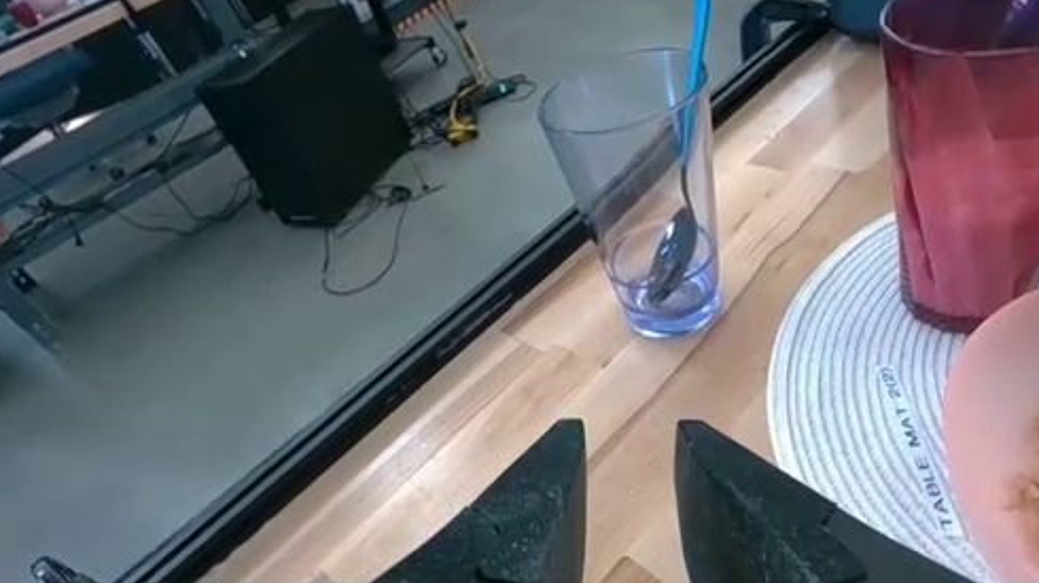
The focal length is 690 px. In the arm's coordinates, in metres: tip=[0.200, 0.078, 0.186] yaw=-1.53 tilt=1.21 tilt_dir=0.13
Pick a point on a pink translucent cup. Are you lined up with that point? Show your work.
Pink translucent cup: pixel (997, 121)
Spot straight below the gripper: below the image
Offset right in the image ≈ 0.148 m
Offset up in the image ≈ 0.186 m
Image right, in the arm's axes = (cos(yaw), sin(yaw)) = (cos(-1.53), sin(-1.53)) = (0.041, -0.999)
Image up, in the arm's axes = (-sin(yaw), cos(yaw)) = (0.999, 0.041)
Move = offset right × image right + offset up × image up = 0.148 × (0.041, -0.999) + 0.186 × (0.999, 0.041) = (0.192, -0.140) m
Target = tip + move = (0.200, 0.078) + (0.192, -0.140) = (0.392, -0.062) m
Distance to move = √(0.192² + (-0.140)²) = 0.238 m
Lined up (within 0.02 m)? 0.238 ≥ 0.02, so no
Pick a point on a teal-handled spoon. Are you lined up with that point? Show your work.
Teal-handled spoon: pixel (690, 132)
Spot straight below the gripper: below the image
Offset right in the image ≈ 0.033 m
Offset up in the image ≈ 0.249 m
Image right, in the arm's axes = (cos(yaw), sin(yaw)) = (cos(-1.53), sin(-1.53)) = (0.041, -0.999)
Image up, in the arm's axes = (-sin(yaw), cos(yaw)) = (0.999, 0.041)
Move = offset right × image right + offset up × image up = 0.033 × (0.041, -0.999) + 0.249 × (0.999, 0.041) = (0.250, -0.023) m
Target = tip + move = (0.200, 0.078) + (0.250, -0.023) = (0.450, 0.055) m
Distance to move = √(0.250² + (-0.023)²) = 0.251 m
Lined up (within 0.02 m)? 0.251 ≥ 0.02, so no
